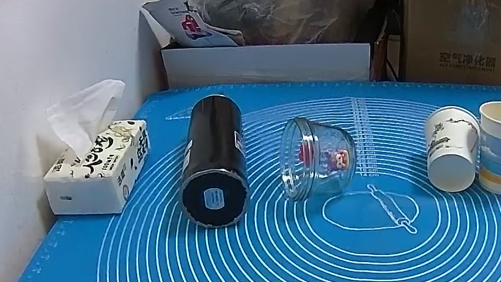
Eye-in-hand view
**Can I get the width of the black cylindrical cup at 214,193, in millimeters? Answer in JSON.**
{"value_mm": 60}

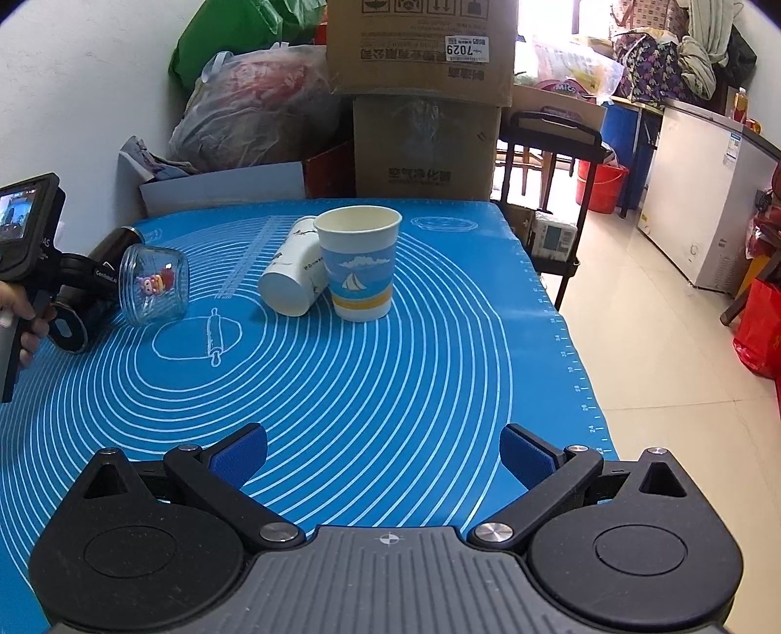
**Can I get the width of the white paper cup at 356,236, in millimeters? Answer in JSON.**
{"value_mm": 57}

